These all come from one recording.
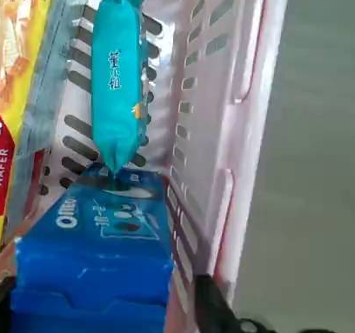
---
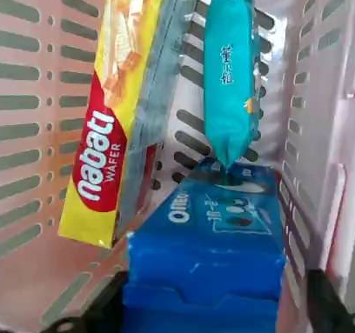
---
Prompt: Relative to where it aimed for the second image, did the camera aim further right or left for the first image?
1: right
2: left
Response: 1

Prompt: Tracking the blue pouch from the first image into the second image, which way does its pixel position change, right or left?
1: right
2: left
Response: 1

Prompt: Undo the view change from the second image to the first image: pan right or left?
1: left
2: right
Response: 1

